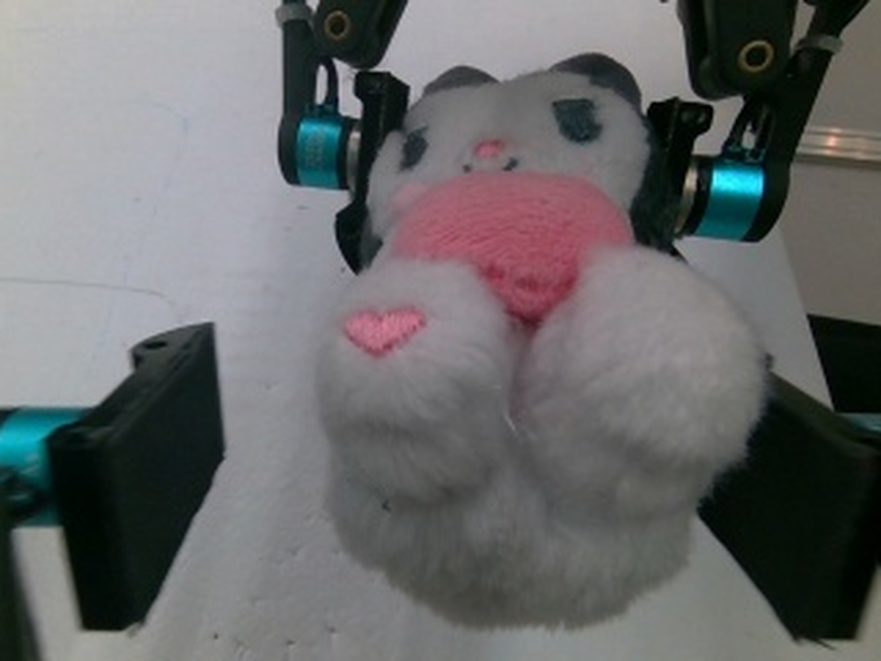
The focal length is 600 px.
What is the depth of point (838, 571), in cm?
7.4
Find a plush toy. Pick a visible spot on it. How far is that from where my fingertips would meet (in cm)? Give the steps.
Where the fingertips would meet: at (434, 364), depth ≈ 11.2 cm
Plush toy: at (543, 364), depth ≈ 5.0 cm
Ahead = object depth - fingertip depth = 5.0 - 11.2 = -6.2 cm
Right of the fingertips ≈ 0.3 cm
Down from the fingertips ≈ -0.4 cm
Total distance = √(ahead² + right² + down²) = √((-6.2)² + 0.3² + (-0.4)²) = 6.2 cm
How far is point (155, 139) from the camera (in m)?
0.33
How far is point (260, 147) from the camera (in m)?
0.32
